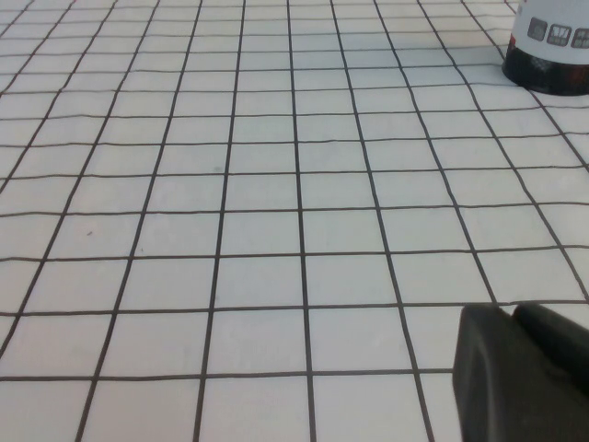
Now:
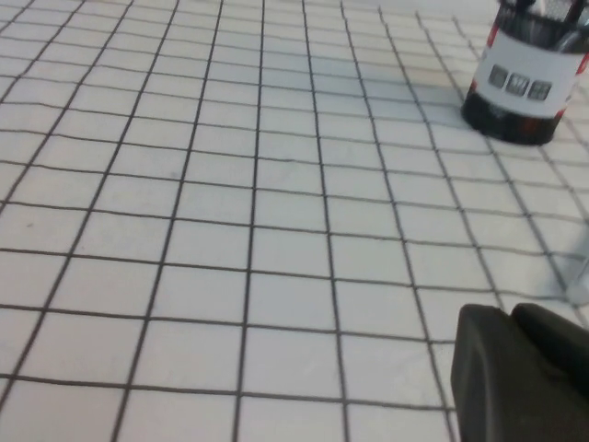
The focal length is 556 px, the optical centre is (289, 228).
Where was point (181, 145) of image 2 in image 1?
[222, 139]
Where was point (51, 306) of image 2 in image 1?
[120, 308]
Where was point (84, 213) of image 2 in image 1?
[138, 216]
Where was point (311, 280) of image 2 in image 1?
[366, 256]
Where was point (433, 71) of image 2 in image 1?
[469, 32]
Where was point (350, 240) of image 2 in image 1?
[400, 213]
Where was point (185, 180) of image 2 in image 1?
[229, 173]
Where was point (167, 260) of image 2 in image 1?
[222, 252]
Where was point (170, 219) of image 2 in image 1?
[220, 213]
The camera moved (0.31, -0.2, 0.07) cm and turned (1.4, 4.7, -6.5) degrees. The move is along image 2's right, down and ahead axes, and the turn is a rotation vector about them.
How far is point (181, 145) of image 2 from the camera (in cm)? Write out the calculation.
Same point in image 1: (222, 139)
Lens distortion: small
Corrected for the turn = (222, 139) rotated by (-1.4, -4.7, 6.5) degrees = (186, 142)
Parallax in x = 186 − 181 = 5 px, too small to triangulate
Estimated depth ≈ 40.8 cm
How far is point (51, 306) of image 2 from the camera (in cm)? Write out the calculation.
Same point in image 1: (120, 308)
Lens distortion: small
Corrected for the turn = (120, 308) rotated by (-1.4, -4.7, 6.5) degrees = (59, 302)
Parallax in x = 59 − 51 = 8 px, too small to triangulate
Estimated depth ≈ 27.7 cm
